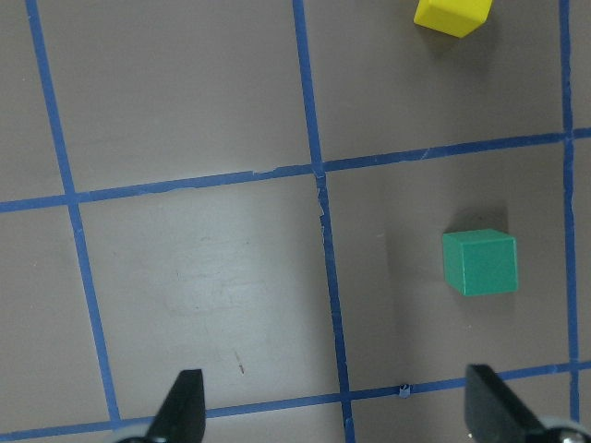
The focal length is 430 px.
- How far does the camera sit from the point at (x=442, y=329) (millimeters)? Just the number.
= 438
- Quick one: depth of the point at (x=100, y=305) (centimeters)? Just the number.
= 42.9
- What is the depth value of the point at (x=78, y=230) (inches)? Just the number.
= 16.4
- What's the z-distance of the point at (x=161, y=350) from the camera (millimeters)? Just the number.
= 436
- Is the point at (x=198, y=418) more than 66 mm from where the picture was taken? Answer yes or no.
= yes
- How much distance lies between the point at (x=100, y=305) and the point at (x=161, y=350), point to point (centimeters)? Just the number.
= 7.5
